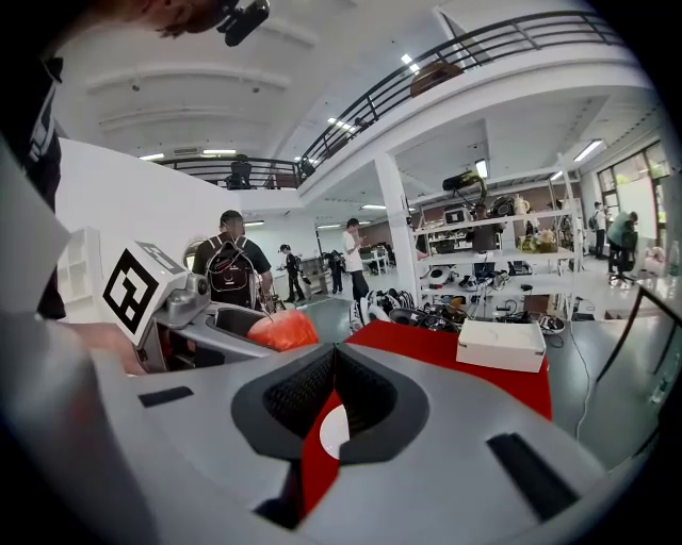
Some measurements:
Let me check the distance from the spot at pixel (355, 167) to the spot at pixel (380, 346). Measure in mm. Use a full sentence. Measured in 3D, the distance from the spot at pixel (355, 167) to the spot at pixel (380, 346) is 2645 mm.
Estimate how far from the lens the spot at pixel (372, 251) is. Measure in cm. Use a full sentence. The spot at pixel (372, 251) is at a depth of 586.6 cm.
